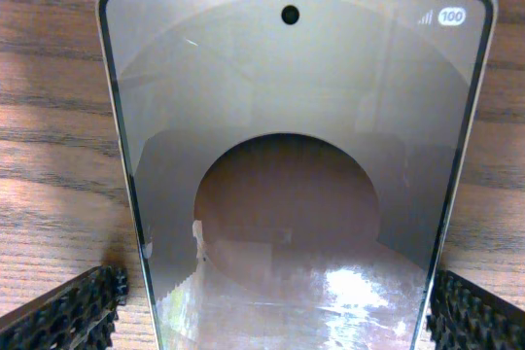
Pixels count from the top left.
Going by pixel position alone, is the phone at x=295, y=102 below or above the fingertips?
Above.
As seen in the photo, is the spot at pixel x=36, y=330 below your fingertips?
Yes.
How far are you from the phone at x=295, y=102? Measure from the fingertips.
About 0.056 metres.
